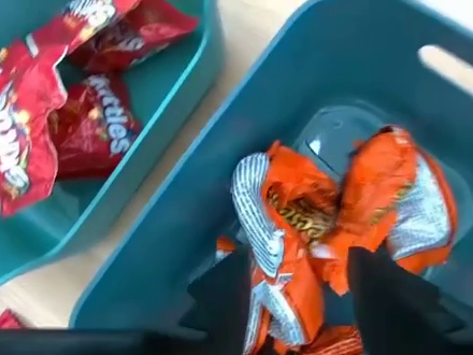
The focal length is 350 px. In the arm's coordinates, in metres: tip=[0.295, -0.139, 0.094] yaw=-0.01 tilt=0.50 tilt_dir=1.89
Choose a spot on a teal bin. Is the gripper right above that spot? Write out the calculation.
Teal bin: pixel (0, 246)
Where the gripper would land: (311, 247)
Gap right in the picture ≈ -0.174 m
Gap up in the picture ≈ -0.003 m
Picture right, in the arm's axes = (cos(yaw), sin(yaw)) = (cos(-0.01), sin(-0.01)) = (1.000, -0.010)
Picture up, in the arm's axes = (-sin(yaw), cos(yaw)) = (0.010, 1.000)
Move = gap right · picture right + gap up · picture up = -0.174 · (1.000, -0.010) + (-0.003) · (0.010, 1.000) = (-0.174, -0.001) m
Target = tip + move = (0.295, -0.139) + (-0.174, -0.001) = (0.121, -0.140) m
Distance to move = √((-0.174)² + (-0.001)²) = 0.174 m
Lined up (within 0.02 m)? 0.174 ≥ 0.02, so no
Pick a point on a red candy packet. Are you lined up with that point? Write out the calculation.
Red candy packet: pixel (92, 125)
Where the gripper would land: (311, 247)
Gap right in the picture ≈ -0.120 m
Gap up in the picture ≈ 0.065 m
Picture right, in the arm's axes = (cos(yaw), sin(yaw)) = (cos(-0.01), sin(-0.01)) = (1.000, -0.010)
Picture up, in the arm's axes = (-sin(yaw), cos(yaw)) = (0.010, 1.000)
Move = gap right · picture right + gap up · picture up = -0.120 · (1.000, -0.010) + 0.065 · (0.010, 1.000) = (-0.119, 0.066) m
Target = tip + move = (0.295, -0.139) + (-0.119, 0.066) = (0.176, -0.073) m
Distance to move = √((-0.119)² + 0.066²) = 0.136 m
Lined up (within 0.02 m)? 0.136 ≥ 0.02, so no
